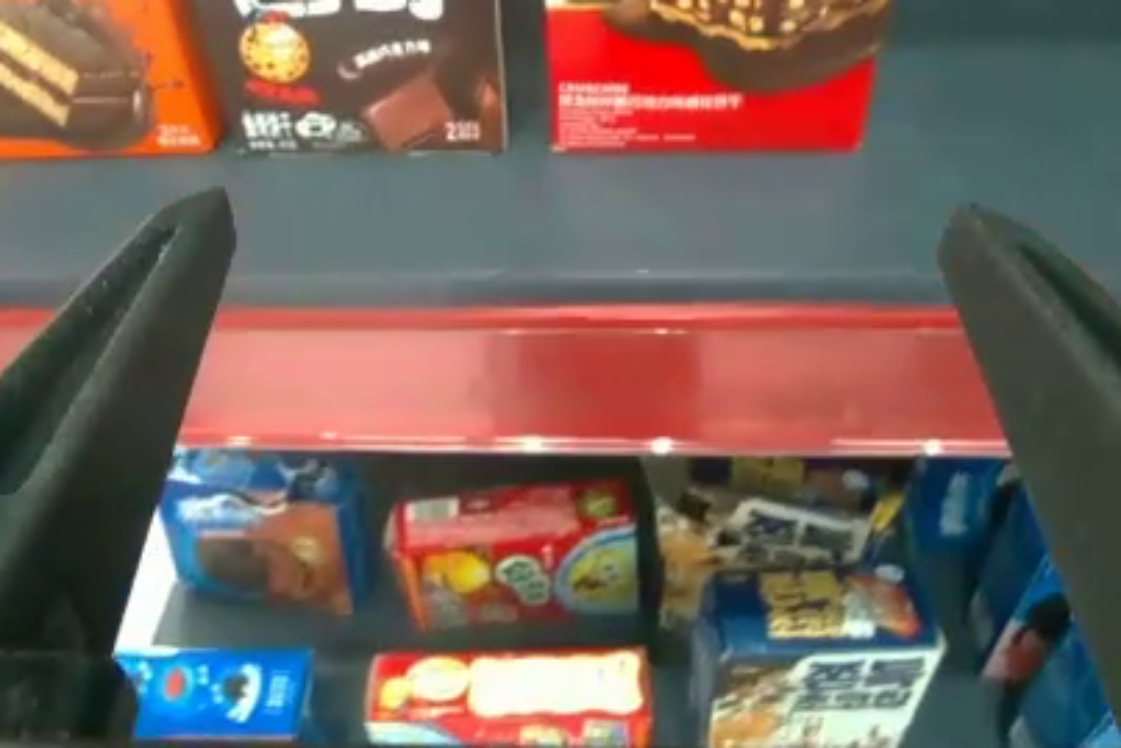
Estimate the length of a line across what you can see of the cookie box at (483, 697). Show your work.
True span ~ 14.9 cm
Edge pixels: (365, 697), (649, 697)
Span in pixels = 649 - 365 = 284 px
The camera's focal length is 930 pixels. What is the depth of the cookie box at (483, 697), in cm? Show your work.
Distance = focal length * true span / span in pixels = 930 * 14.9 / 284 = 48.8 cm
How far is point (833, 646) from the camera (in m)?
0.433
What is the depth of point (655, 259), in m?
0.251
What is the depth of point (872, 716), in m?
0.473
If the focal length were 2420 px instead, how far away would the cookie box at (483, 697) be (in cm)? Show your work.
Distance = focal length * true span / span in pixels = 2420 * 14.9 / 284 = 127.0 cm
